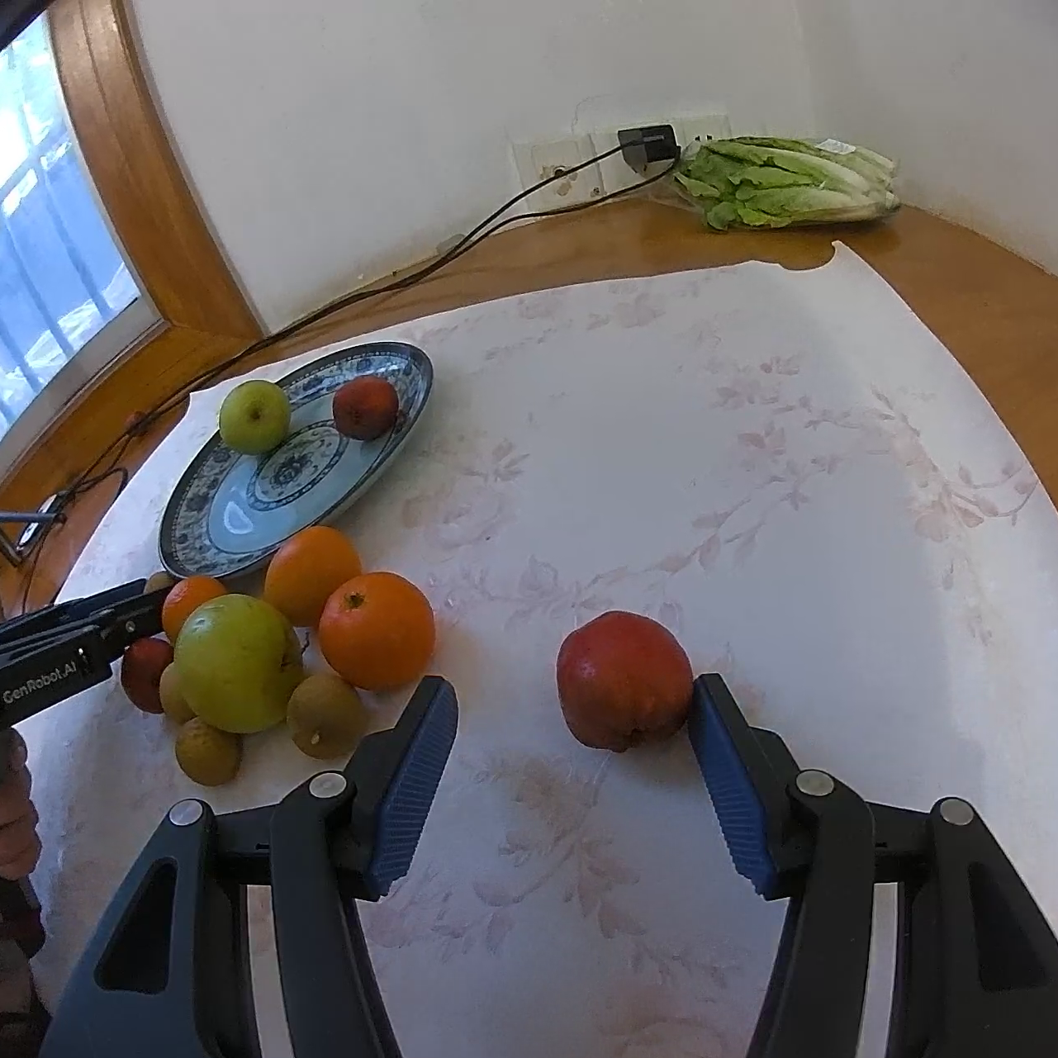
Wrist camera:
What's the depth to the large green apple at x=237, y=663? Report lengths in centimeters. Approximately 12.3 centimeters.
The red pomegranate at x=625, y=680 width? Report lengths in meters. Approximately 0.031 meters.
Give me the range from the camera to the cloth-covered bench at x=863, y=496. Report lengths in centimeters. Approximately 14.8 centimeters.
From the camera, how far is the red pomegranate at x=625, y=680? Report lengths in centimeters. Approximately 10.7 centimeters.
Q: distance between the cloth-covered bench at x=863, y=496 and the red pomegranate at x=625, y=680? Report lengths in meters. Approximately 0.104 meters.
